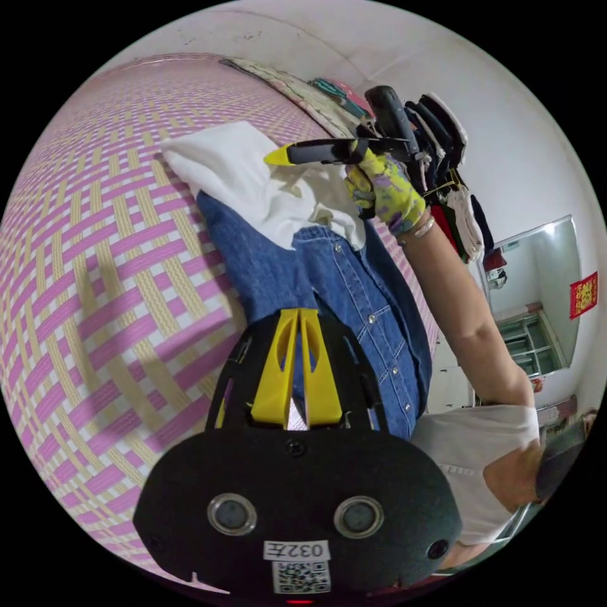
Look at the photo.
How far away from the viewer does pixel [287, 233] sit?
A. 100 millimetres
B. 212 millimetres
B. 212 millimetres
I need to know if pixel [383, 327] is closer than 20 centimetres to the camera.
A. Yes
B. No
B. No
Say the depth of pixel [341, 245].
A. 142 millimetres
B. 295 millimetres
B. 295 millimetres
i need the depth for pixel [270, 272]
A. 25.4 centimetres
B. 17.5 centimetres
B. 17.5 centimetres
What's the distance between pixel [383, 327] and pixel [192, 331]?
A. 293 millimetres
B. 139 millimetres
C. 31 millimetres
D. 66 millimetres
A. 293 millimetres
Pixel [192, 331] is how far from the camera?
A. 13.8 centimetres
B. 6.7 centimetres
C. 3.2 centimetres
A. 13.8 centimetres
